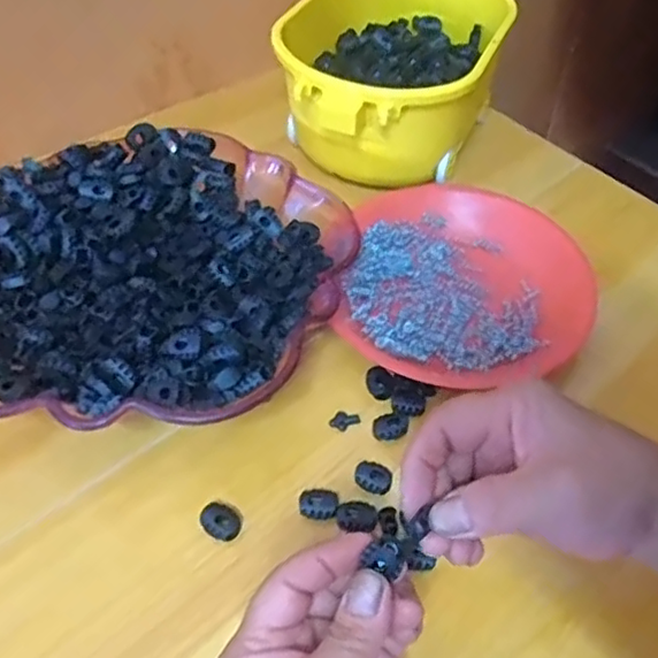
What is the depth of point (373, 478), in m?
0.387
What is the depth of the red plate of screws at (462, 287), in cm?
49.1
